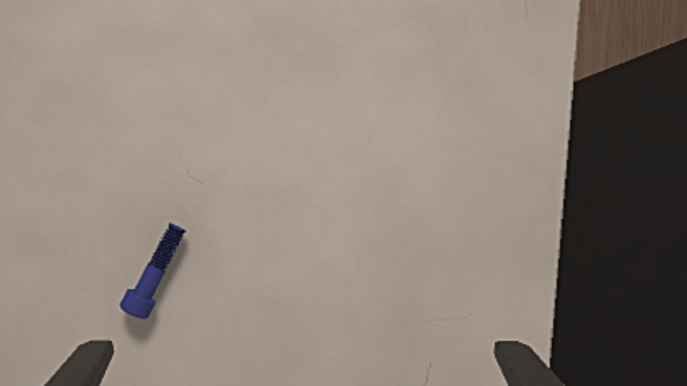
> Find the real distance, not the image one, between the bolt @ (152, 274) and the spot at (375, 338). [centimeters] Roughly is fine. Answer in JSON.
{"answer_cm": 9}
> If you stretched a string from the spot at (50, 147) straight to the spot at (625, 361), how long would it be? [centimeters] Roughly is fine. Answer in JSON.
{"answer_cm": 70}
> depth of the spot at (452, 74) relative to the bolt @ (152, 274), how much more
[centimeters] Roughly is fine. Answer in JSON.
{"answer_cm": 4}
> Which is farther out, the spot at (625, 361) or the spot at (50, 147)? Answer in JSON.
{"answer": "spot at (625, 361)"}
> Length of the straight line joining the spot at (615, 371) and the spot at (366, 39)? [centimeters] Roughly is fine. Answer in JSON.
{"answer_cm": 64}
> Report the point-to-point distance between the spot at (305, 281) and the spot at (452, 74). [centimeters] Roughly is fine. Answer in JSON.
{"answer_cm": 11}
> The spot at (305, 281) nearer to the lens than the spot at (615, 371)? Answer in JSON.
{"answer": true}
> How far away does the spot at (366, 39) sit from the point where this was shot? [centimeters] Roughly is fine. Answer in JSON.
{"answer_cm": 23}
